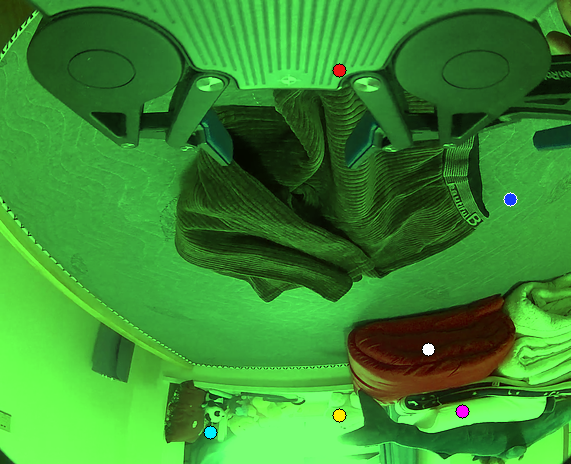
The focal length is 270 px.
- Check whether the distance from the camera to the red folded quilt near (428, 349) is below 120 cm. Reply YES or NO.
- YES
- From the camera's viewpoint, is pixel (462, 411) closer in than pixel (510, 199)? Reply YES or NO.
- NO
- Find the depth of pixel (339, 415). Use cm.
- Approx. 111.4 cm
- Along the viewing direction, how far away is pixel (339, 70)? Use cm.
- Approx. 5.4 cm
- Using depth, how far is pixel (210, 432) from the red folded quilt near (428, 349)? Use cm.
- Approx. 142.6 cm
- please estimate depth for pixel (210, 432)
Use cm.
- Approx. 124.5 cm
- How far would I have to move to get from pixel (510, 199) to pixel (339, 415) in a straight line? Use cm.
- Approx. 129.5 cm
